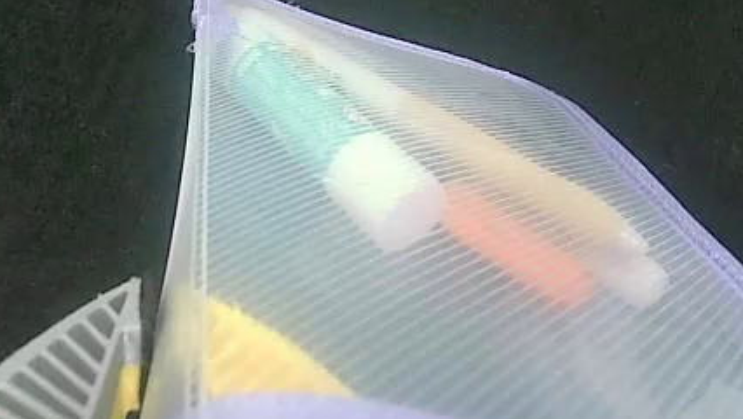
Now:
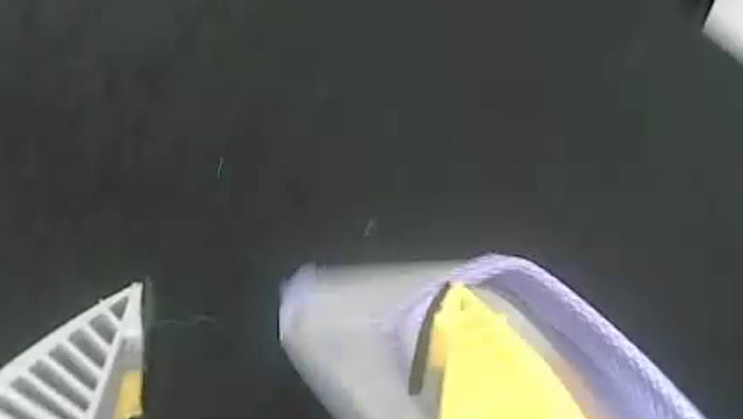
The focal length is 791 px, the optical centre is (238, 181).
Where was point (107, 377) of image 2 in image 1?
on the gripper
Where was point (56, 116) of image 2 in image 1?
out of view
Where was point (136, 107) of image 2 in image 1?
out of view
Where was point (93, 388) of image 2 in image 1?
on the gripper
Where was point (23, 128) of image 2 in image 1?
out of view
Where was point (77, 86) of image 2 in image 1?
out of view
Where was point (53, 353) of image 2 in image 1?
on the gripper
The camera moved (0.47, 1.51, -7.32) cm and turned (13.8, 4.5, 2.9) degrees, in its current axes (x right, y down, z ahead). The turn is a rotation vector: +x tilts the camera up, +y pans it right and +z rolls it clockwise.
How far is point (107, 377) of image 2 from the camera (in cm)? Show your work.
Same point in image 1: it moves with the camera, so can't triangulate
Depth ≈ 10.9 cm
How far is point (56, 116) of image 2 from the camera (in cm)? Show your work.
Same point in image 1: out of view, so can't triangulate
Depth ≈ 34.3 cm
